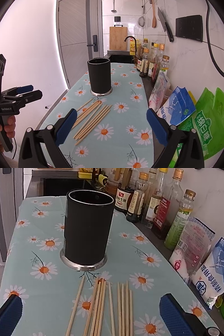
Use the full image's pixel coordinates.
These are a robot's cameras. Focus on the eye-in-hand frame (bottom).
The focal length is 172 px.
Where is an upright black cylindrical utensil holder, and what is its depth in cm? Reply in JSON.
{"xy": [88, 229], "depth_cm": 34.8}
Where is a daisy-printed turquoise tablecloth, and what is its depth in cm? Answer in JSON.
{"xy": [41, 307], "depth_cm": 30.1}
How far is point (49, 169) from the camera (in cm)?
111.1
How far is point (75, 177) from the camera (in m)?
1.152
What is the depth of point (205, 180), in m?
0.409
